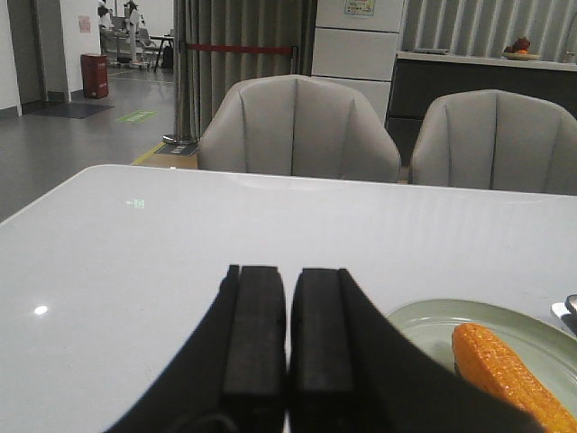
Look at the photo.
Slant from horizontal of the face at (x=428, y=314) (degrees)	48 deg
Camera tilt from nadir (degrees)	67 deg
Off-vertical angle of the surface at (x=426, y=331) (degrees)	74 deg
